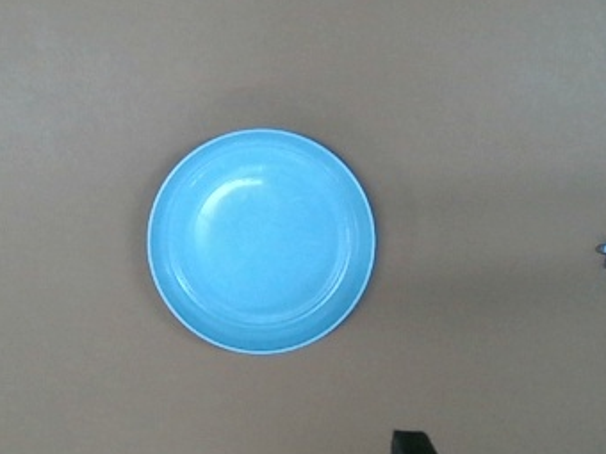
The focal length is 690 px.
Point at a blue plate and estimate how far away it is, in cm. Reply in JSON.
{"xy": [261, 244], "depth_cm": 62.7}
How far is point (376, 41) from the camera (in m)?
0.611
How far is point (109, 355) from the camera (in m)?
0.644
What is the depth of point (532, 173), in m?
0.618
